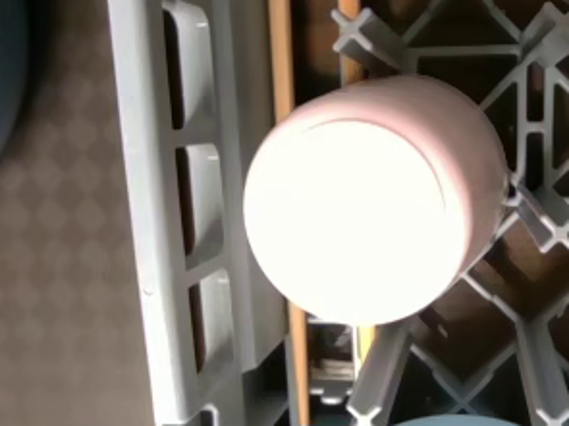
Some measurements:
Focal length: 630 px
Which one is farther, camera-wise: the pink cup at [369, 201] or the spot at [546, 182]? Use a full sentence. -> Depth comparison of the pink cup at [369, 201] and the spot at [546, 182]: the farther is the spot at [546, 182].
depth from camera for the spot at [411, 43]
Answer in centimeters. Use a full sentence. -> The spot at [411, 43] lies at roughly 23.5 centimeters from the camera.
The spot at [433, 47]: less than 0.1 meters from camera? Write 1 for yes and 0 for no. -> 0
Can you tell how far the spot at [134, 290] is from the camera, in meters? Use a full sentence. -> The spot at [134, 290] has a depth from the camera of 0.293 meters.
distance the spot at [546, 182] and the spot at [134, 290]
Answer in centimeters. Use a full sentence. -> distance from the spot at [546, 182] to the spot at [134, 290] is roughly 18.3 centimeters
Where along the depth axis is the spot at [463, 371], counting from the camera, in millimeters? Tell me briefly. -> The spot at [463, 371] is at a depth of 253 millimeters.
